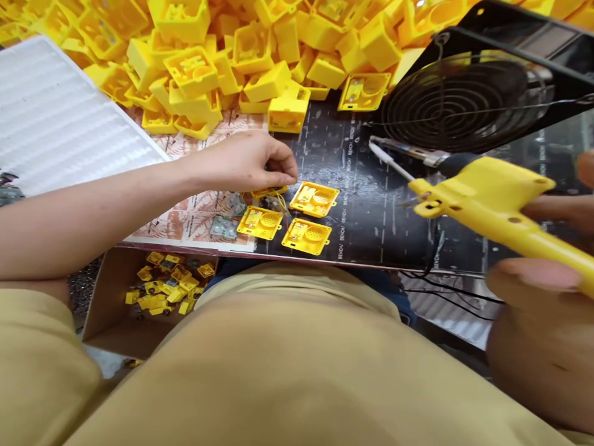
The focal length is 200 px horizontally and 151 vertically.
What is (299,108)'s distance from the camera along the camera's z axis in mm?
233

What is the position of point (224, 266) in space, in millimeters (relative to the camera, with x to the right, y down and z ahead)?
(-160, 128, 416)

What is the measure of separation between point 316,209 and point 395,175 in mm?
112

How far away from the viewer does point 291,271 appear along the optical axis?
0.331 meters

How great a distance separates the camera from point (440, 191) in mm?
151

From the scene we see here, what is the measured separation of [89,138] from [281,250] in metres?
0.316

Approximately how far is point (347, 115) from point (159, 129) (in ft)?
0.848

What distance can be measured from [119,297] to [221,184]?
63.4 centimetres

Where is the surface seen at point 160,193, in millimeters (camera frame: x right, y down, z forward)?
(-97, -28, 122)

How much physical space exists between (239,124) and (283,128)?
0.212ft

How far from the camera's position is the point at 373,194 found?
27.3cm

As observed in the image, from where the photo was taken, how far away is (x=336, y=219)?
262mm

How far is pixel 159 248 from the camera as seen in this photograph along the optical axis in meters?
0.229

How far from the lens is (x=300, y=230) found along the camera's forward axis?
23.9 cm

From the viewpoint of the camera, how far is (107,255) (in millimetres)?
403

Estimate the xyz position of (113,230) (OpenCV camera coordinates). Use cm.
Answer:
(-13.9, 0.8, 12.1)

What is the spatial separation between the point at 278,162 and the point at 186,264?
0.527 m

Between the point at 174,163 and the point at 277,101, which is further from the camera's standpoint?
the point at 277,101

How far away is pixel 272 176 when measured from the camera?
186 millimetres
